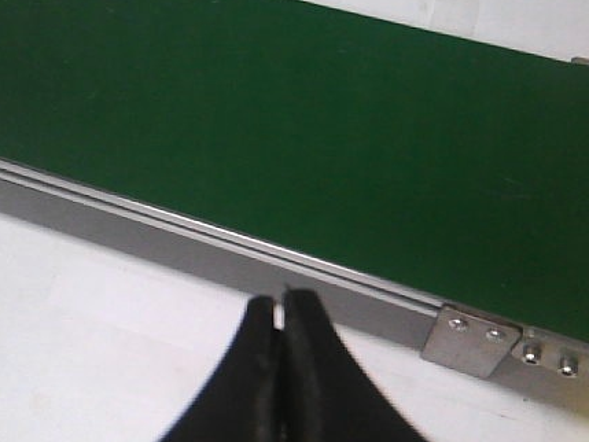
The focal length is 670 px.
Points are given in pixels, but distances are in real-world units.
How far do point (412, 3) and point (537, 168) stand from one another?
19.3 centimetres

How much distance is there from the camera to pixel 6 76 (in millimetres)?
351

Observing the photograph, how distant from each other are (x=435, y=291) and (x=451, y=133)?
0.084m

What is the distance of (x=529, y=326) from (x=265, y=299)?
0.204m

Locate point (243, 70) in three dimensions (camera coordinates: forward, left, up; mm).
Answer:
(351, 27, 79)

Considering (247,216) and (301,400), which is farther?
(247,216)

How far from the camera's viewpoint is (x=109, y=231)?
386mm

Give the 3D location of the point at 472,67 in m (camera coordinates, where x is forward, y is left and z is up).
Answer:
(0.351, -0.093, 0.080)

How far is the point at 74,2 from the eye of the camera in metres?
0.376

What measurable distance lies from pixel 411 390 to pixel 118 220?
0.602 feet

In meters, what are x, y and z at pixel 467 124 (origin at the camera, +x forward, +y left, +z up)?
(0.335, -0.086, 0.048)

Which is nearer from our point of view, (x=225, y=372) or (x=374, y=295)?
(x=225, y=372)

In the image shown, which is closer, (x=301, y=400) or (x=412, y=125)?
(x=301, y=400)

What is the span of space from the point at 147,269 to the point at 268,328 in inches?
11.24

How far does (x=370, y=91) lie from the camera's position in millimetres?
344

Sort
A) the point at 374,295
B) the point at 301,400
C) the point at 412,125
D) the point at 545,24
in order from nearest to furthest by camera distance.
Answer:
the point at 301,400 < the point at 374,295 < the point at 412,125 < the point at 545,24

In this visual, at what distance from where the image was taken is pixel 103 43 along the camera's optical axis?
361 millimetres

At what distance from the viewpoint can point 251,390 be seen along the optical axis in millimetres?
84

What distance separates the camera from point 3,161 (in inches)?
12.88

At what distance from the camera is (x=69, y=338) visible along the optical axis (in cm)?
35.7

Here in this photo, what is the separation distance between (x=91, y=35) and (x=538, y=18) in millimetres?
295

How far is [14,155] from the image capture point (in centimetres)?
32.8

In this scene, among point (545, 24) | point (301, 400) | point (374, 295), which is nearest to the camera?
point (301, 400)
